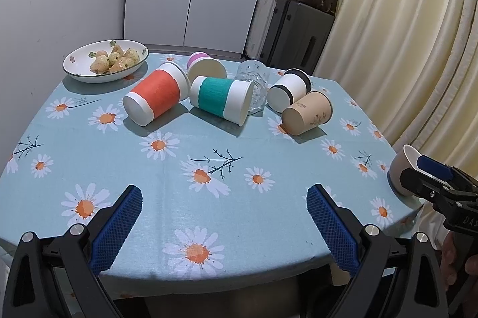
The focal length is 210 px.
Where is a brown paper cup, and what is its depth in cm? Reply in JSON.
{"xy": [308, 114], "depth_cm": 33.2}
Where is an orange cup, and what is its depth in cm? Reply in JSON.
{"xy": [156, 98], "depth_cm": 27.7}
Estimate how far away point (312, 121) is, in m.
0.337
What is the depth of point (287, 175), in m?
0.286
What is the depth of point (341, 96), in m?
0.558
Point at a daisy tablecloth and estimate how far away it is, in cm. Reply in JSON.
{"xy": [191, 167], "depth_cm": 26.3}
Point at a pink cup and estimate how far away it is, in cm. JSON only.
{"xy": [206, 69], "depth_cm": 35.6}
